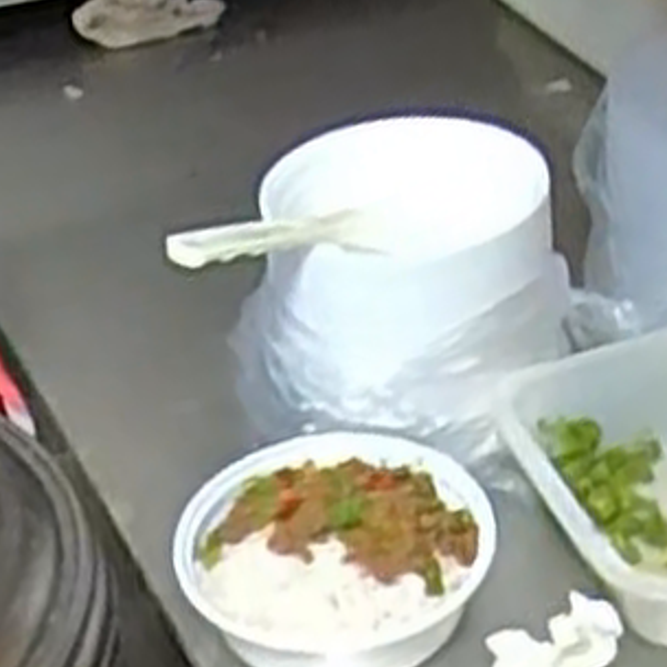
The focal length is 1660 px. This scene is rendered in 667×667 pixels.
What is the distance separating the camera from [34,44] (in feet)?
4.953

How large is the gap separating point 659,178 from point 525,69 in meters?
0.563

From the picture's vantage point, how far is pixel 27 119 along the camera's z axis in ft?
4.987

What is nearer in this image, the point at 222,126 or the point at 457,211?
the point at 457,211

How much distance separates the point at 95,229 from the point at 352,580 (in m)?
0.785

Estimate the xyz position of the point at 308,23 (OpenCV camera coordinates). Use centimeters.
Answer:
(-2.4, -30.0, 159.5)

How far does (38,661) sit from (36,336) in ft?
2.673

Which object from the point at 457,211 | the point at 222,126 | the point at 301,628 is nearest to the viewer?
the point at 301,628

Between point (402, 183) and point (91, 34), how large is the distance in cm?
65.8

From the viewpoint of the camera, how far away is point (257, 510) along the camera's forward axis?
36.59 inches

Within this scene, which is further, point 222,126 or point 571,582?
point 222,126

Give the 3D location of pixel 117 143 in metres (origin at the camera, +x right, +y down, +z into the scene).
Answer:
(-0.201, -0.176, 1.544)

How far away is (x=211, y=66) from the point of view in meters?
1.576

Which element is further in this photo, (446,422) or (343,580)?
(446,422)

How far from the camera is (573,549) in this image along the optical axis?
36.17 inches

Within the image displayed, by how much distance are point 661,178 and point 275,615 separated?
0.385 metres

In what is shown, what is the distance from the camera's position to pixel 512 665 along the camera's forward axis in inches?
34.14

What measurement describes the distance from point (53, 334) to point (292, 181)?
675 mm

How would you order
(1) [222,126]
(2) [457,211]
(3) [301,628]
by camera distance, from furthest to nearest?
(1) [222,126]
(2) [457,211]
(3) [301,628]

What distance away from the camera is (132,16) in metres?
1.558

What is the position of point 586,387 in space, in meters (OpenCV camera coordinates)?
(0.153, 0.032, 0.998)

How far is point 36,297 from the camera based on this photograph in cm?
161.4

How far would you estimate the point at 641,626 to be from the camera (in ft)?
2.864
